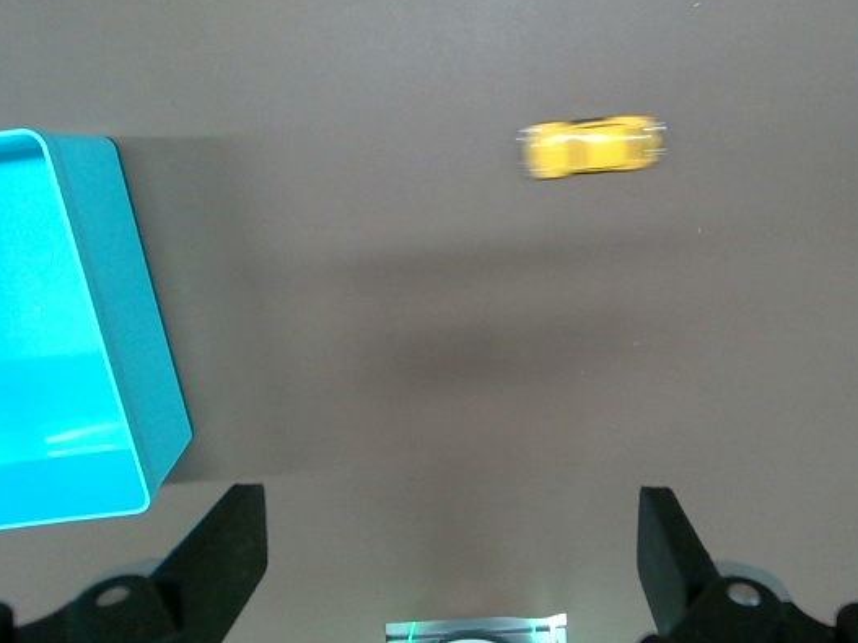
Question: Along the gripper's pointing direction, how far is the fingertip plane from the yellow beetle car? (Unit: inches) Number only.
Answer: 16

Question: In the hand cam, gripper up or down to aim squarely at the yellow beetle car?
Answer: up

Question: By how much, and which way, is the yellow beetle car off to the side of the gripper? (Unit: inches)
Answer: right 4

